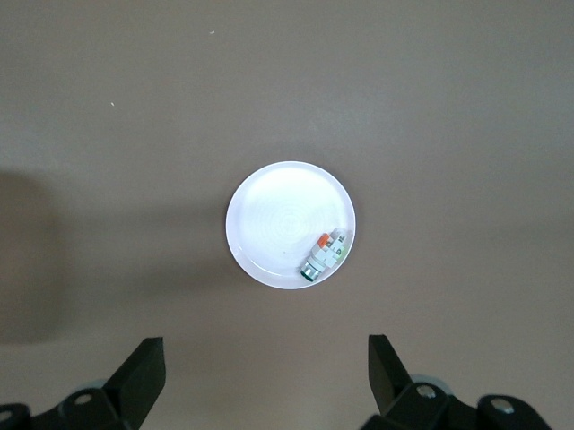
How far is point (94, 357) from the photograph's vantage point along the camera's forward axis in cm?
52.5

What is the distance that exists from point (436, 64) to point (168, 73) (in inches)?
14.69

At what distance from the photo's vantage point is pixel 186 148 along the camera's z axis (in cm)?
48.6

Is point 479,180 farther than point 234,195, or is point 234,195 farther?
point 479,180

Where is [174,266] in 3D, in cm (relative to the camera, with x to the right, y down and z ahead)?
(-16.9, 7.4, 51.0)

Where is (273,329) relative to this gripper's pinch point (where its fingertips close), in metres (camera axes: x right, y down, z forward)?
(-0.014, 0.114, 0.369)

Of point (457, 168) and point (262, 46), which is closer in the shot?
point (262, 46)

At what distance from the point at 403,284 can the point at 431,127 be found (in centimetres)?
23.8

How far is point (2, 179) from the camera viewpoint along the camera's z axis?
1.570 ft

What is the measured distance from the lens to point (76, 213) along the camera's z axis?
0.491 m

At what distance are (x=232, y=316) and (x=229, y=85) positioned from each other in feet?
1.104

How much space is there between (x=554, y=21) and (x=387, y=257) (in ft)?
1.336

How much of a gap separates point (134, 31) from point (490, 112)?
509 millimetres

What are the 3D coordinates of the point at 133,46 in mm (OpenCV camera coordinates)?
(-209, -229, 461)

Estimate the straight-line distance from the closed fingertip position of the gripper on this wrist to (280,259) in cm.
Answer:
35.0

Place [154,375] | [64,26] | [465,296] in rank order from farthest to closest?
[465,296], [64,26], [154,375]

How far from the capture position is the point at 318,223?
0.508m

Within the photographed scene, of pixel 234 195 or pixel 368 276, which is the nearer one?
pixel 234 195

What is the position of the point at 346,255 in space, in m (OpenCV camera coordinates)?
(0.083, 0.057, 0.500)

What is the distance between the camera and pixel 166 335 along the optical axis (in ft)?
1.724

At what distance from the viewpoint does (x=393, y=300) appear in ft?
1.759

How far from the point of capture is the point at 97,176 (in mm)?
485

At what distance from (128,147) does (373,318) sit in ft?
1.447

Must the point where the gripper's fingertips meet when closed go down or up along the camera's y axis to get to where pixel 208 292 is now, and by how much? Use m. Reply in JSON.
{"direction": "down", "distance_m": 0.054}

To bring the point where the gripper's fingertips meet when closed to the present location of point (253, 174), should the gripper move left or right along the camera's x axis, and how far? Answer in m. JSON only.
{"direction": "left", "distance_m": 0.038}

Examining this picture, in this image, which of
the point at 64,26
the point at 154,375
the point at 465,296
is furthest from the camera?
the point at 465,296

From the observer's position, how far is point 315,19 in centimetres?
46.8
